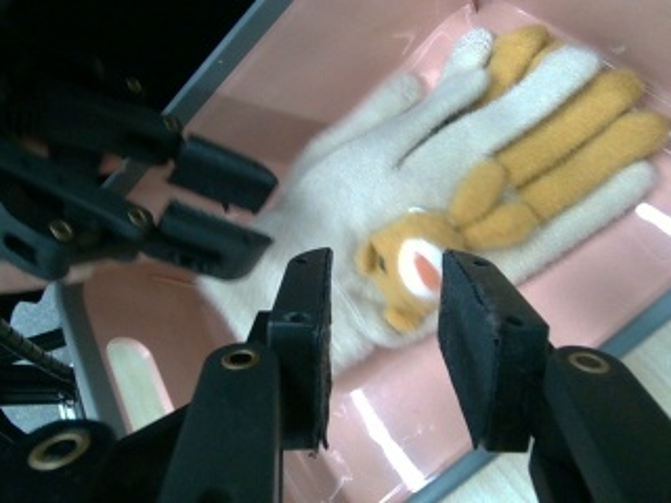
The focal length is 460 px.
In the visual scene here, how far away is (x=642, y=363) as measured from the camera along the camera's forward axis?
0.173m

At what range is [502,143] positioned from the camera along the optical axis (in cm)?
18.9

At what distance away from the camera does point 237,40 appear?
20.3 cm

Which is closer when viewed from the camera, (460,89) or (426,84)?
(460,89)

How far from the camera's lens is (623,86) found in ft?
0.590

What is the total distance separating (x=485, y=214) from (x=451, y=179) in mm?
21

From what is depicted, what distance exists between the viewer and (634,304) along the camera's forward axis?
0.577ft

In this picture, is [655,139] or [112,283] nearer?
[655,139]

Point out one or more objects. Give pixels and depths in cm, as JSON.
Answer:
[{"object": "white-and-orange glove", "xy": [391, 198], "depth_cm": 19.5}]

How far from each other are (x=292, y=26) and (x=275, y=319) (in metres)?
0.178

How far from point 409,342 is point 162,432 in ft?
0.532

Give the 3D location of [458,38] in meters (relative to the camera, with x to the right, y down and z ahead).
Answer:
(0.067, -0.116, 0.247)

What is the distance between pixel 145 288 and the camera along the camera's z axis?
25.6 centimetres

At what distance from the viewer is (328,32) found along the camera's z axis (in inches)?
8.71

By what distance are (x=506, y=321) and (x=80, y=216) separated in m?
0.124

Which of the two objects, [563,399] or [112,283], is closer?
[563,399]

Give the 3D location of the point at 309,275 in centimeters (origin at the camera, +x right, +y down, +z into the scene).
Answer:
(-0.5, 0.5, 8.8)

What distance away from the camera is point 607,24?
0.185 m
